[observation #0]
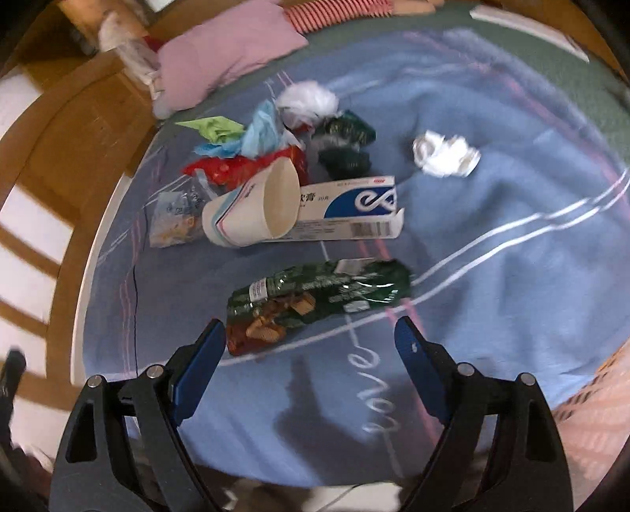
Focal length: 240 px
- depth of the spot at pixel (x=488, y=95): 21 centimetres
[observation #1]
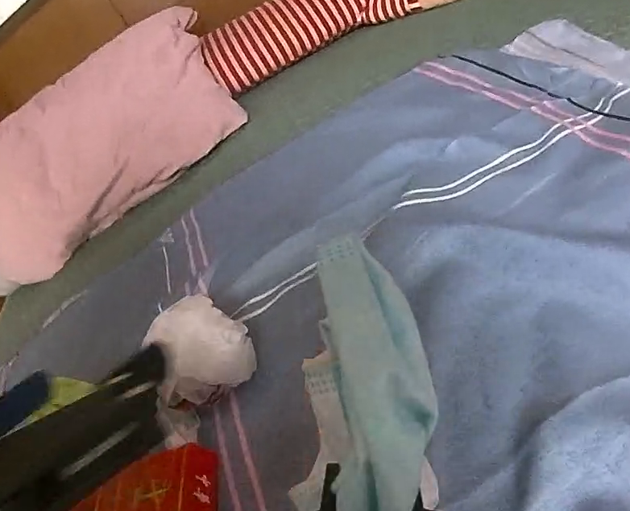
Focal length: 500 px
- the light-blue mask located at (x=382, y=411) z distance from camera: 10 centimetres
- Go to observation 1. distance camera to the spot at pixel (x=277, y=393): 29 centimetres
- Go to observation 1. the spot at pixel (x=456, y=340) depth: 25 centimetres
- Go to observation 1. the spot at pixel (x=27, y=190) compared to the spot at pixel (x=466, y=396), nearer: the spot at pixel (x=466, y=396)
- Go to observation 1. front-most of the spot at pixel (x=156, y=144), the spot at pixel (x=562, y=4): the spot at pixel (x=562, y=4)
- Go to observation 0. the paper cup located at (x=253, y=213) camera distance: 17 centimetres
